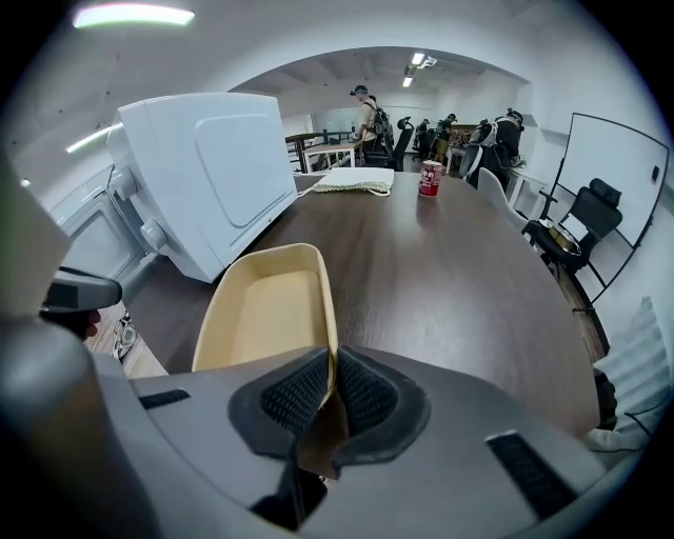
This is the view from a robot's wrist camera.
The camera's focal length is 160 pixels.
(1) Along the viewing direction, how far away is the spot at 197,187?
A) 0.261 metres B) 0.082 metres C) 0.146 metres D) 0.046 metres
Solution: C
(2) distance camera the spot at 383,336
A) 0.084 metres B) 0.138 metres
Solution: B
(3) Is the spot at 276,262 nearer to the point the photo was taken from than the spot at 405,136?
A) Yes B) No
Solution: A
(4) Guess how far the spot at 422,199 is from the lens.
A) 0.351 metres B) 0.219 metres
Solution: A
(5) Camera distance of the spot at 298,180?
A) 0.575 metres B) 0.287 metres
Solution: A
(6) Find out if the spot at 398,316 is farther than 0.1 metres from the camera
A) Yes B) No
Solution: A
